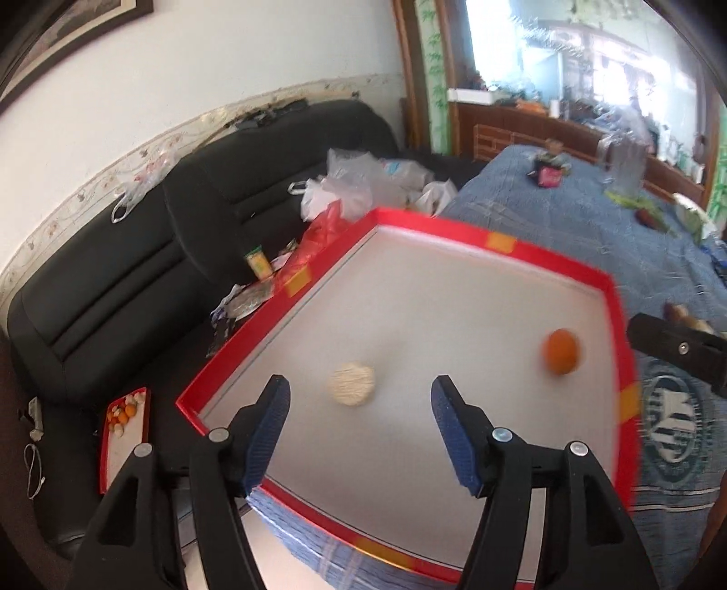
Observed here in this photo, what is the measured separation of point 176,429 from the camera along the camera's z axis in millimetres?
513

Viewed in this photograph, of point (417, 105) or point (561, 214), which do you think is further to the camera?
point (417, 105)

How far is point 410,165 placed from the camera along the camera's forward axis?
0.919 meters

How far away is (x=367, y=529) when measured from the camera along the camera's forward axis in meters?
0.106

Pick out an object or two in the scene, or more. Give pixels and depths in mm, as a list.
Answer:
- red-rimmed tray [550, 259]: 220 mm
- pale textured fruit [352, 384]: 147 mm

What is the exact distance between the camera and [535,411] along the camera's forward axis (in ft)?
0.460

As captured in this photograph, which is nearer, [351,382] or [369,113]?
[351,382]

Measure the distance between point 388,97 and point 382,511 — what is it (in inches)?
69.39

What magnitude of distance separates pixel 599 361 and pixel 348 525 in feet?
0.680

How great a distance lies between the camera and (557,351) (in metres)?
0.147

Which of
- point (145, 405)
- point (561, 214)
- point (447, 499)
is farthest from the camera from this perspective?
point (145, 405)

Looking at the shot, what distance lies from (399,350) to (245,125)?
1.050 metres

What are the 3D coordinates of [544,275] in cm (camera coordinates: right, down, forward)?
(17.7, -3.0, 22.7)

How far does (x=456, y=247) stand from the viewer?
0.864 ft

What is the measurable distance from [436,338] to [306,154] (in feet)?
3.183

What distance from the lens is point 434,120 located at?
1.240 meters

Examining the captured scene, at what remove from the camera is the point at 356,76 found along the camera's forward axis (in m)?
1.105

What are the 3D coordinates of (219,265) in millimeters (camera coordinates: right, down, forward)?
(-439, -129, 787)
